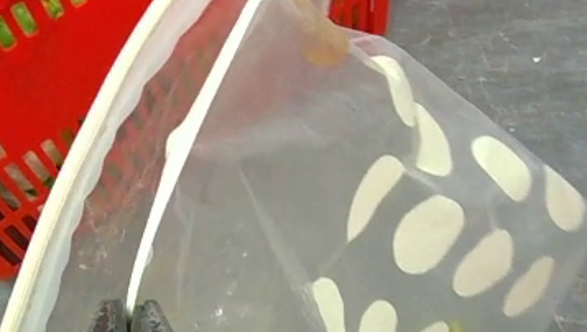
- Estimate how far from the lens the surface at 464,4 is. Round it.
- 25 in
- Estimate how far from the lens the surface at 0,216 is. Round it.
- 19 in
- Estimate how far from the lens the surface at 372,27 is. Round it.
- 24 in
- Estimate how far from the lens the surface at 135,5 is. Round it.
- 17 in
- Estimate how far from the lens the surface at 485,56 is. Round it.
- 23 in
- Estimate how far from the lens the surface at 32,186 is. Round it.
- 19 in
